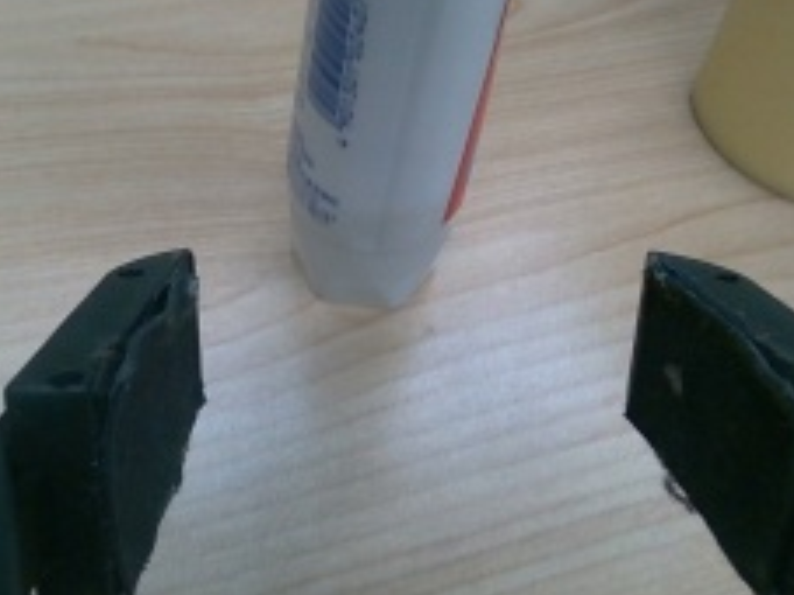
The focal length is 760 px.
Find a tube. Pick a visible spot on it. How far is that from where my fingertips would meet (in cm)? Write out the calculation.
Where the fingertips would meet: pixel (411, 313), depth ≈ 11.4 cm
Tube: pixel (407, 68), depth ≈ 12.4 cm
Ahead = object depth − fingertip depth = 12.4 − 11.4 = 1.0 cm
Right of the fingertips ≈ 0.0 cm
Down from the fingertips ≈ -3.9 cm
Distance = √(ahead² + right² + down²) = √(1.0² + 0.0² + (-3.9)²) = 4.0 cm
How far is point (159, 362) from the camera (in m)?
0.086
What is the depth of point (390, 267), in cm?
16.4
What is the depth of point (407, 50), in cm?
12.2
